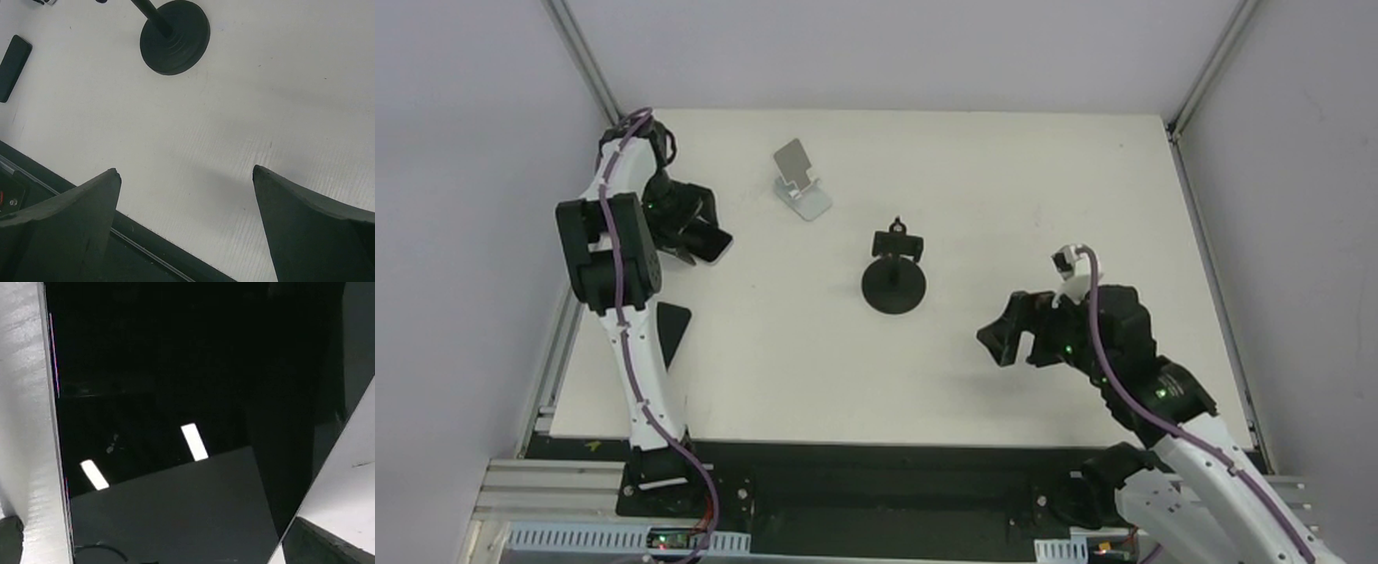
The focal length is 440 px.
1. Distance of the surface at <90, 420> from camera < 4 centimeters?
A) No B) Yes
A
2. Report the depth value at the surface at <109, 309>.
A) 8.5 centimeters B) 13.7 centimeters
A
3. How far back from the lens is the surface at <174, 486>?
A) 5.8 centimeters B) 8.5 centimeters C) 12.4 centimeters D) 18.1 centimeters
C
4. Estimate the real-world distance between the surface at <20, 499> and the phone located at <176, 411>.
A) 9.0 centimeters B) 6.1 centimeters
B
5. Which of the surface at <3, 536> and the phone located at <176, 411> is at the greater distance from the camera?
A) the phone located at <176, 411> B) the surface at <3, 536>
B
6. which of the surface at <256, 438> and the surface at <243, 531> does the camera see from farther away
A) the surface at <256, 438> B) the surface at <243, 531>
B
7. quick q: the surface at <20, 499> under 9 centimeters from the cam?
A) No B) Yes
A
